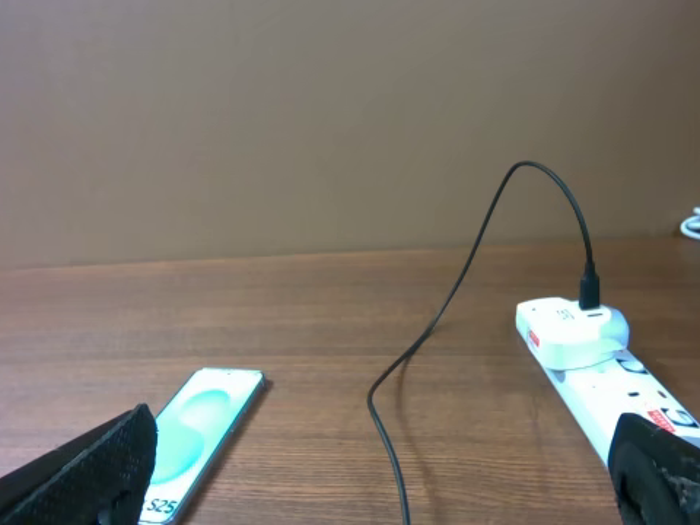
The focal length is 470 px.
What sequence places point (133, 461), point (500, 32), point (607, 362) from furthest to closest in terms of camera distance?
point (500, 32) > point (607, 362) > point (133, 461)

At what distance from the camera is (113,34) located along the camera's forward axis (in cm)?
58.1

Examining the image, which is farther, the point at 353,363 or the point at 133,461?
the point at 353,363

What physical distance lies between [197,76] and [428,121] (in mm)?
286

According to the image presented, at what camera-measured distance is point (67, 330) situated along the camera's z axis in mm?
552

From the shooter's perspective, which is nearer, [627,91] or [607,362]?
[607,362]

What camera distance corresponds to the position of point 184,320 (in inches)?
21.27

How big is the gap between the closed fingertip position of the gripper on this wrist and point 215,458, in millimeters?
292

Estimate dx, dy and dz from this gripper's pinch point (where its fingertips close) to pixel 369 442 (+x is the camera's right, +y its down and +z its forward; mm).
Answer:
(8, 95, 244)

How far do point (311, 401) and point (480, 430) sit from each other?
136 mm

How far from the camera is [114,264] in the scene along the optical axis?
0.716 m

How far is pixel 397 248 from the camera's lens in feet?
2.120

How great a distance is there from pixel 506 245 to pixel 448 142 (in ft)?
0.512

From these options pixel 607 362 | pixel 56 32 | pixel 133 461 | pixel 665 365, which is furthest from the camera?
pixel 56 32

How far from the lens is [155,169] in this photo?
2.137 ft

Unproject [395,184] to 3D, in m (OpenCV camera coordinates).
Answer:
(0.061, -0.101, 0.609)

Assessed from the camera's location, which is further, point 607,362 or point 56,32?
point 56,32

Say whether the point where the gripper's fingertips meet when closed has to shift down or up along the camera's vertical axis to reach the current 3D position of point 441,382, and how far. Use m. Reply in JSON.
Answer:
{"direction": "down", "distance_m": 0.065}

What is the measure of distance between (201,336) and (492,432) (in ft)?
1.017

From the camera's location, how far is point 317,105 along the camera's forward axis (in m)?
0.582

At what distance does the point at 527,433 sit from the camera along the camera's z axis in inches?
12.76

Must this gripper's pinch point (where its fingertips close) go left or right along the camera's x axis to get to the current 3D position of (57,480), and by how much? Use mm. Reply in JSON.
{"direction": "left", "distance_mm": 48}

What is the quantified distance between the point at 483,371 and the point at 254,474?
19.5 cm

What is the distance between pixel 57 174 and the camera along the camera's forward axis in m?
0.678

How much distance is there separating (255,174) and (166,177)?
0.409ft

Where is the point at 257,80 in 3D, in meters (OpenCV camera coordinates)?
(-0.110, -0.220, 0.580)

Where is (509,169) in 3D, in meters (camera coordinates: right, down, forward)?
(0.197, -0.114, 0.567)
